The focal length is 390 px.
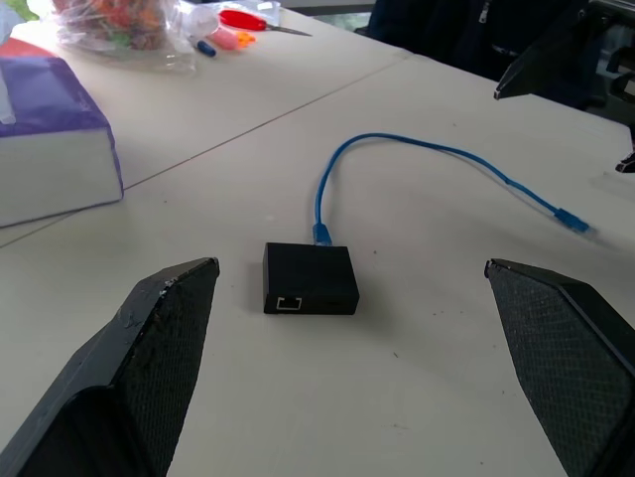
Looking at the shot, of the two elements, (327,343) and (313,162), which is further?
(313,162)

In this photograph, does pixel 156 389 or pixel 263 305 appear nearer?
pixel 156 389

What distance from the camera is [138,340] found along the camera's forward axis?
62mm

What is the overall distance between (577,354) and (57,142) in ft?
0.893

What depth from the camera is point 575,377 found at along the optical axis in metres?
0.068

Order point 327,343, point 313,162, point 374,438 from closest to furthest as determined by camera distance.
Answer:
point 374,438, point 327,343, point 313,162

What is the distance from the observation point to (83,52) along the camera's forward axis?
448 millimetres

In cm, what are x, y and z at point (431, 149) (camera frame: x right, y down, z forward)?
(12.1, -9.7, 42.2)

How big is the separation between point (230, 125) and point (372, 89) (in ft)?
0.778

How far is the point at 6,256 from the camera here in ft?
0.752

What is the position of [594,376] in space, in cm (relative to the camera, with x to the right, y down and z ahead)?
(4.5, 2.2, 6.3)

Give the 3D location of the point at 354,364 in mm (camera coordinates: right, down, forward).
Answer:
(19, 66, 210)

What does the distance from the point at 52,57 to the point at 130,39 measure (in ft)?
0.616

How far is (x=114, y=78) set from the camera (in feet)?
1.415

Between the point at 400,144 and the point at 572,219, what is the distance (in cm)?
17.9

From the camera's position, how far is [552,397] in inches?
2.93

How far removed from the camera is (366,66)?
0.624 meters

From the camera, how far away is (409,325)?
23.5cm

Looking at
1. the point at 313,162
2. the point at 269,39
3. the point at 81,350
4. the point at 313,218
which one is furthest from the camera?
the point at 269,39

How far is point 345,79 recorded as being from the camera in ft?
1.832

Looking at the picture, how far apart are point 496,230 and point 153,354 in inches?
12.64

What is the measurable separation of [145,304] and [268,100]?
0.424 m

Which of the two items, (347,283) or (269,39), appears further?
(269,39)
